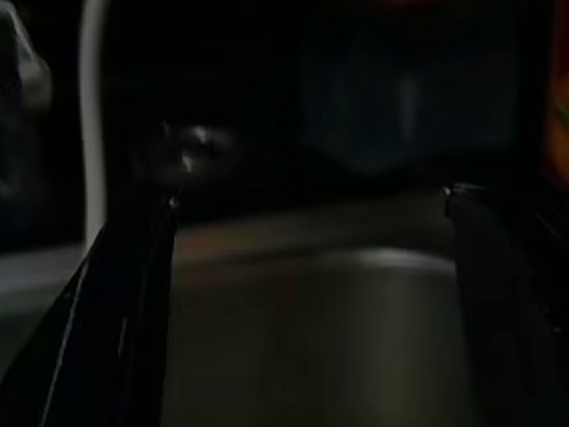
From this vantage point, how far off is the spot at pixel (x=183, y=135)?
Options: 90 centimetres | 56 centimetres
56 centimetres
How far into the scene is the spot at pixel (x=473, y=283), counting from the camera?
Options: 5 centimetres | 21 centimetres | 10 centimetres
10 centimetres
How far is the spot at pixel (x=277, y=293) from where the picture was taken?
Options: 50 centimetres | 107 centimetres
50 centimetres
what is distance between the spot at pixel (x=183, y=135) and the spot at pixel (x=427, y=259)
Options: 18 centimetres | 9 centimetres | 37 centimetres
18 centimetres
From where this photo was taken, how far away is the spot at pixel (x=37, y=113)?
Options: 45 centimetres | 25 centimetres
45 centimetres
